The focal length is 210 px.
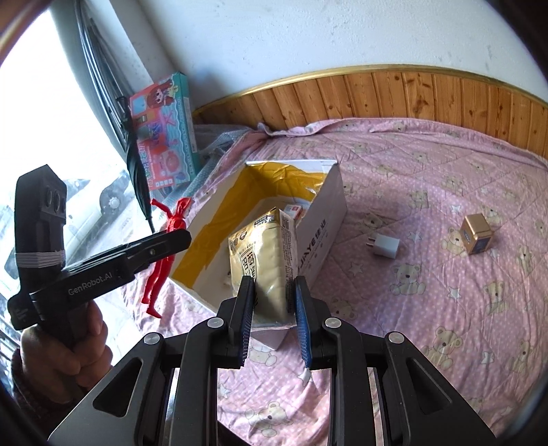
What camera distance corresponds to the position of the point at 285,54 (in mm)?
521

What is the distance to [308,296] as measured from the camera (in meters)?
0.100

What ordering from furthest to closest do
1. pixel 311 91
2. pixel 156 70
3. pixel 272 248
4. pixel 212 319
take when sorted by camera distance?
1. pixel 156 70
2. pixel 311 91
3. pixel 272 248
4. pixel 212 319

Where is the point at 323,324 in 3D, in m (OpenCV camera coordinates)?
(0.021, 0.040, 0.079)

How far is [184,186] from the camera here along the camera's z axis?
83.4cm

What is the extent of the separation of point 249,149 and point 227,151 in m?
0.098

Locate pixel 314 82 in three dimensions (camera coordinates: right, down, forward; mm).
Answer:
(140, -470, 559)

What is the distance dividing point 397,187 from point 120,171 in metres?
4.889

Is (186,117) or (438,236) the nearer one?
(438,236)

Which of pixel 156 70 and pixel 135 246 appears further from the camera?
pixel 156 70

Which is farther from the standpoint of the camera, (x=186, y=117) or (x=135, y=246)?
(x=186, y=117)

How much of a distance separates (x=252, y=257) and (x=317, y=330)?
64 mm

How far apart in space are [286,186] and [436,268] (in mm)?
348

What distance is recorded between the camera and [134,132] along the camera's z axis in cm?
72.8

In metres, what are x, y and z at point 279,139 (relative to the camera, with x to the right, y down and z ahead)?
(0.032, -0.334, 0.757)

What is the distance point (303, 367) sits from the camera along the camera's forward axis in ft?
0.820

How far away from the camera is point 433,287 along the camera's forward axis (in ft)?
0.802

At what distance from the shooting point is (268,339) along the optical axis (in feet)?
0.828

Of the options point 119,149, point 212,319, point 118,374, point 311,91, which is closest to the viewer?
point 118,374

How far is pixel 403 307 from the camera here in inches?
9.81

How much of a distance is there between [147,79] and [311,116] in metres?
0.785

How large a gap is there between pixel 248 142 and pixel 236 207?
0.384 m

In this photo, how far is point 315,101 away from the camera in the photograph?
0.614 m
